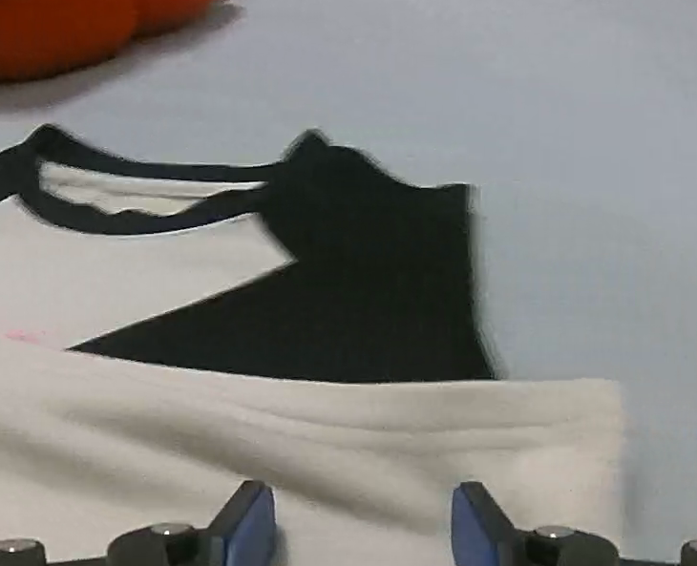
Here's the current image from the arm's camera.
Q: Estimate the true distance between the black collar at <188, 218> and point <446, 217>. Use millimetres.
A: 105 millimeters
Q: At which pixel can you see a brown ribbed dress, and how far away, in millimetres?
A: no brown ribbed dress in view
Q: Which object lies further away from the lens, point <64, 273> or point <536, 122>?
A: point <536, 122>
